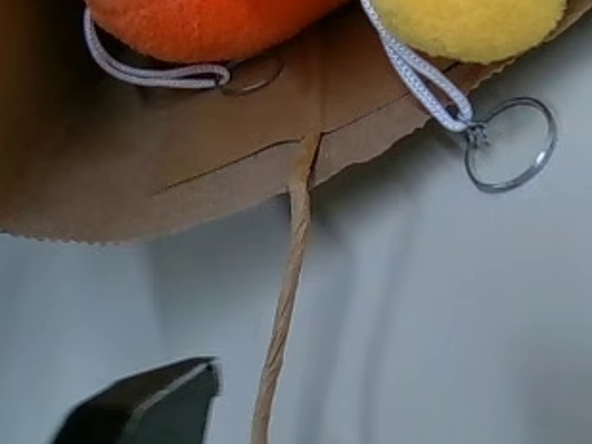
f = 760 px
Distance of point (487, 408) from camera < 0.18 metres? Yes or no?
Answer: yes
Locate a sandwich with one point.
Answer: no sandwich in view
